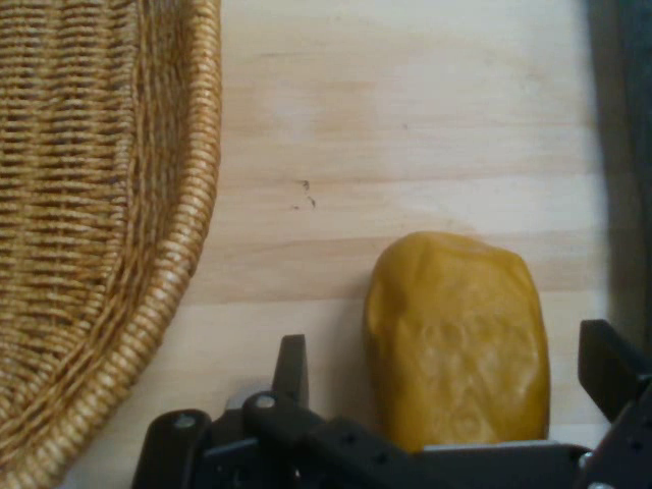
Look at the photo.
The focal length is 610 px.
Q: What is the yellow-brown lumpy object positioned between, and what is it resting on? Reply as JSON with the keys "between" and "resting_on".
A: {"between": "the black gripper fingers", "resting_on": "the light wooden surface"}
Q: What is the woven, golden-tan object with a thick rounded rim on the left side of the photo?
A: It is a wicker basket.
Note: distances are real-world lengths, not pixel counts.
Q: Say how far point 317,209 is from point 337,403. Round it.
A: Around 0.07 m
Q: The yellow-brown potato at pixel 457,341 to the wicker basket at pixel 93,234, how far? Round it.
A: Around 0.14 m
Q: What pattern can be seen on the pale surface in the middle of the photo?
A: Wood grain with a few small dark marks
